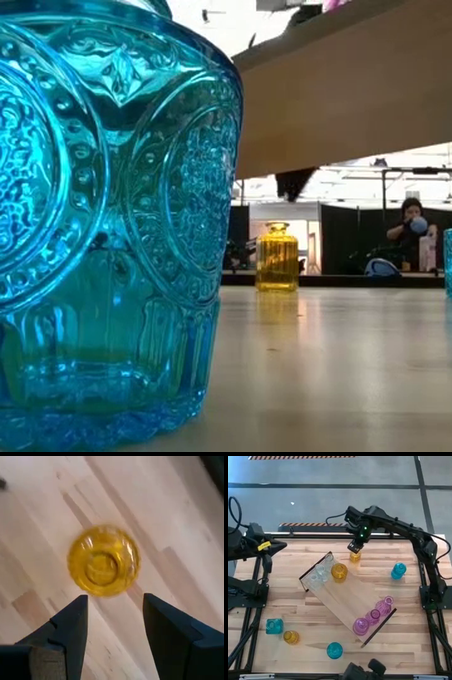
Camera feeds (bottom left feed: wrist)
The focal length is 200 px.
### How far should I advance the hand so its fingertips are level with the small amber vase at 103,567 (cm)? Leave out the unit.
4.2

